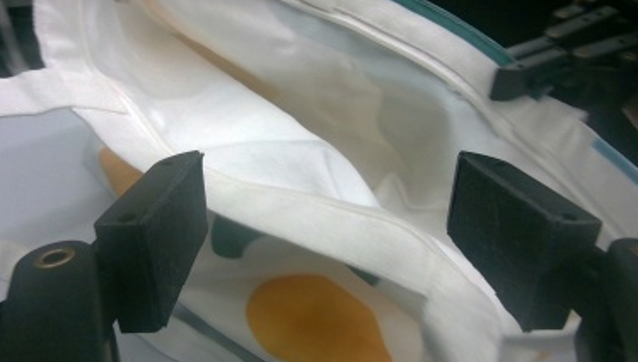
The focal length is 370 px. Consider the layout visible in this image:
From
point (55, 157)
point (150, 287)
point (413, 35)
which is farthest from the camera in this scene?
point (55, 157)

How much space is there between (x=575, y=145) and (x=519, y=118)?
0.120ft

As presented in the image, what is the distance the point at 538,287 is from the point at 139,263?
8.3cm

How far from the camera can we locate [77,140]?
1.143ft

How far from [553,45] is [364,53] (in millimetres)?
113

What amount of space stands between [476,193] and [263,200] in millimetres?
71

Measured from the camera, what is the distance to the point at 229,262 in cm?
20.7

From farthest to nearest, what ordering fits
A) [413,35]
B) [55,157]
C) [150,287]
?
1. [55,157]
2. [413,35]
3. [150,287]

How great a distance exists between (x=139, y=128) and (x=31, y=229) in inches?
7.05

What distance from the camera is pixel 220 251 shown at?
204 millimetres

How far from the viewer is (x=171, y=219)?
0.081 metres

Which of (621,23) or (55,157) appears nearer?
(621,23)

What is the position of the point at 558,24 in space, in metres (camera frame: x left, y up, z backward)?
(-0.151, 0.099, -0.240)

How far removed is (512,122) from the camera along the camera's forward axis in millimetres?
236

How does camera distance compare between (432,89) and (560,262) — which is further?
(432,89)

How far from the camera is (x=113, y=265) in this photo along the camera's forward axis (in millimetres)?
71

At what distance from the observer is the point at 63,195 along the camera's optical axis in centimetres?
29.9

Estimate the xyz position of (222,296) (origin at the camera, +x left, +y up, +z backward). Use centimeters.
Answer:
(5.6, -6.7, -21.0)

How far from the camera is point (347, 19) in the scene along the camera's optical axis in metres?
0.212

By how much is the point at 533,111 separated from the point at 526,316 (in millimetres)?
188

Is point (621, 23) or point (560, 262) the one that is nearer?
point (560, 262)

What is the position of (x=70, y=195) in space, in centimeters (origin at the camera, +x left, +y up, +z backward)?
(21.0, -1.2, -30.1)

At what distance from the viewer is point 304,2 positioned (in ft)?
0.696
